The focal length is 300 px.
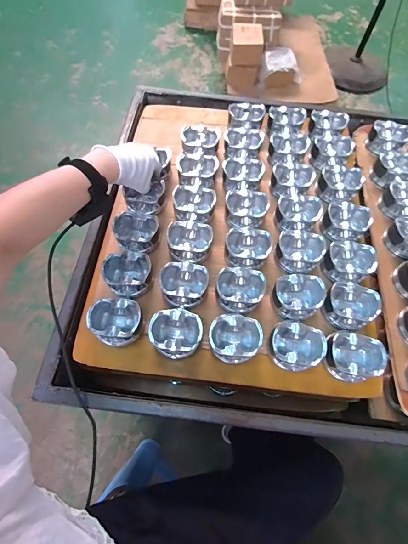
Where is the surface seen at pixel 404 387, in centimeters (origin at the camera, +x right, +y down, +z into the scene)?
(32.2, 18.5, 47.5)

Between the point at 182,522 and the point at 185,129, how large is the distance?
0.71 m

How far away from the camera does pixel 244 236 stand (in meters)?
0.55

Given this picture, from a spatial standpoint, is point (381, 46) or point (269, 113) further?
point (381, 46)

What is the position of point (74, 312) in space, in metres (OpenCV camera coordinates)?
(-0.221, 0.068, 0.503)

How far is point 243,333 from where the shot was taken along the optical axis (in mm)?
490

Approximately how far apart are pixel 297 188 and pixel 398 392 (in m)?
0.40

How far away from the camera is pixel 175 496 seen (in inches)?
18.97

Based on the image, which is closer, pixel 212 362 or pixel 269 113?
pixel 212 362

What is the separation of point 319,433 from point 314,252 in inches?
11.76

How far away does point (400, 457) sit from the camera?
0.97 metres

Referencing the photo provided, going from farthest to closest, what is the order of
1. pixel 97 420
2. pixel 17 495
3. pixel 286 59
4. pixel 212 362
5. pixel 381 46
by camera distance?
pixel 381 46, pixel 286 59, pixel 97 420, pixel 212 362, pixel 17 495

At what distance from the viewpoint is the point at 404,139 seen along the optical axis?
0.66 metres

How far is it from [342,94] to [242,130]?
5.280ft

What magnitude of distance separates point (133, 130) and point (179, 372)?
0.56m

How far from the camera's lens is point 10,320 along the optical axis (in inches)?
44.13

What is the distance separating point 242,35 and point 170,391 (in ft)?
5.68

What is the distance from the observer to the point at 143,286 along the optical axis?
1.679ft

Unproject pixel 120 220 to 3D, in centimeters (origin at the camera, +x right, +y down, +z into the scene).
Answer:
(-15.5, -9.6, 54.8)

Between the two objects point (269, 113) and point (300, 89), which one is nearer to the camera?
point (269, 113)

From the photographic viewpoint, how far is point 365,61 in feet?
5.97

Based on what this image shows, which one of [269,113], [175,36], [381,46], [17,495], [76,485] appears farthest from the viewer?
[175,36]

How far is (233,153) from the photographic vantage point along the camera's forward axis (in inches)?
25.63
